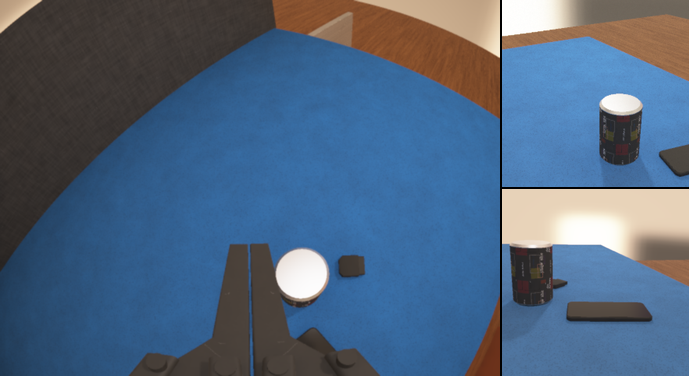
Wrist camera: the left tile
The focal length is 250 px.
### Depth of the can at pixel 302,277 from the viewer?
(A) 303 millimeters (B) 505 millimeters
(A) 303 millimeters

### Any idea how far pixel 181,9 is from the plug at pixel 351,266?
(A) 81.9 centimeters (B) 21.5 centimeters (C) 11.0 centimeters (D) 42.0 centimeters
(A) 81.9 centimeters

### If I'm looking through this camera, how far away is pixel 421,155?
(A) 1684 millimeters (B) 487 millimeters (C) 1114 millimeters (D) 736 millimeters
(B) 487 millimeters

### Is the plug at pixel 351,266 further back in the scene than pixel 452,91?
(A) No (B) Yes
(A) No

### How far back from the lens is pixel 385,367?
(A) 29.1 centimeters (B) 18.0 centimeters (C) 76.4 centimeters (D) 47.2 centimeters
(A) 29.1 centimeters

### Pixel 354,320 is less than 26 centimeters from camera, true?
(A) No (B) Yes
(A) No

